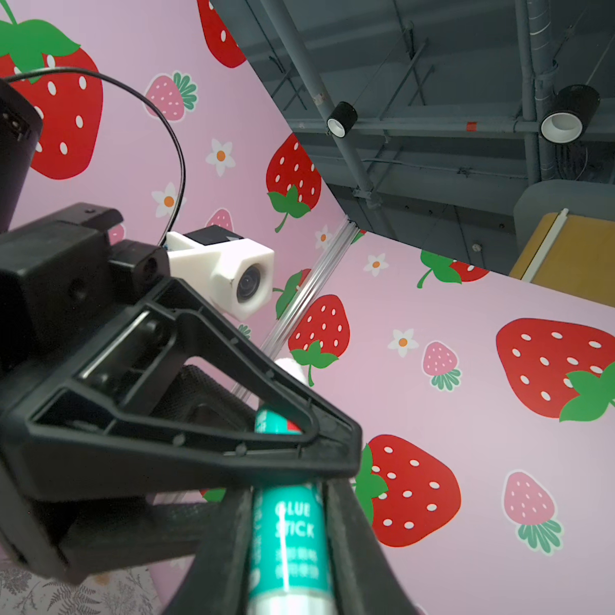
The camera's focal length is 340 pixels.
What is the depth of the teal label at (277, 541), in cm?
7.7
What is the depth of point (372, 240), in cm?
87.1
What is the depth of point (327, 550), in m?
0.08
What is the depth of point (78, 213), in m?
0.12
